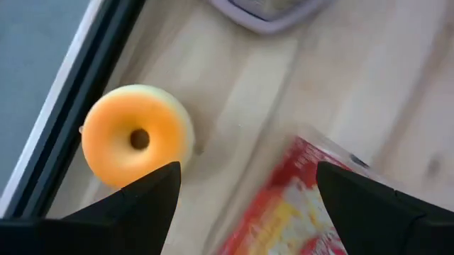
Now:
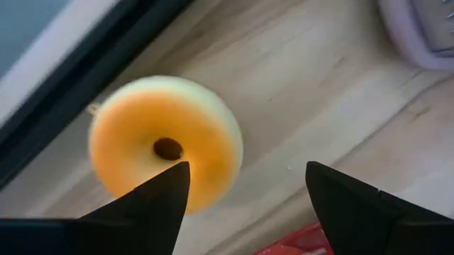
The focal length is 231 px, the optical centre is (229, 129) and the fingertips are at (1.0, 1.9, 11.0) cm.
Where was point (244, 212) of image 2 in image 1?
[222, 181]
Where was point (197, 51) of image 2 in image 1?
[141, 66]
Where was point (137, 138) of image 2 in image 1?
[115, 135]
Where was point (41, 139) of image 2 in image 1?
[55, 164]
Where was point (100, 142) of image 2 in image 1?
[90, 145]
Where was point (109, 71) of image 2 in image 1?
[88, 99]
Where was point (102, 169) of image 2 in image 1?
[96, 168]
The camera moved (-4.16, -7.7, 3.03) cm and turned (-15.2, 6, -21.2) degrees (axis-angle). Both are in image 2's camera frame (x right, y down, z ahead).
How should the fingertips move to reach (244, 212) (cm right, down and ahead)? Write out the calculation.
Match in image 1: (222, 181)
Lens distortion: small
Without the rotation = (222, 181) rotated by (15.2, -6, 21.2) degrees = (191, 110)
Parallax in y = 110 - 212 = -102 px
Pixels from centre = 110 - 129 = -19 px
Depth = (focal length * move down - pixels from centre * move ahead) / parallax = (231 * (-7.7) - (-19) * 3.03) / (-102) = (-1778.7 - (-57.57)) / (-102) = -1721.13 / (-102) = 16.9 cm
Right of the camera = (x - centre x) * depth / focal length = (244 - 229) * 16.9 / 231 = 1.1 cm
Down from the camera = (y - centre y) * depth / focal length = (212 - 129) * 16.9 / 231 = 6.1 cm
From the fingertips = (right, down, depth) - fingertips = (1.1, 6.1, 16.9) - (1.0, 1.9, 11.0) = (0.1, 4.2, 5.9) cm
Is that point where the fingertips would close? no
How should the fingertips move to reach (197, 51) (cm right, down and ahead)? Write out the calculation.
Match in image 1: (141, 66)
Lens distortion: small
Without the rotation = (141, 66) rotated by (15.2, -6, 21.2) degrees = (145, -50)
Parallax in y = -50 - 51 = -101 px
Pixels from centre = -50 - 129 = -179 px
Depth = (focal length * move down - pixels from centre * move ahead) / parallax = (231 * (-7.7) - (-179) * 3.03) / (-101) = (-1778.7 - (-542.37)) / (-101) = -1236.33 / (-101) = 12.2 cm
Right of the camera = (x - centre x) * depth / focal length = (197 - 229) * 12.2 / 231 = -1.7 cm
Down from the camera = (y - centre y) * depth / focal length = (51 - 129) * 12.2 / 231 = -4.1 cm
From the fingertips = (right, down, depth) - fingertips = (-1.7, -4.1, 12.2) - (1.0, 1.9, 11.0) = (-2.7, -6.0, 1.2) cm
Is that point where the fingertips would close? no
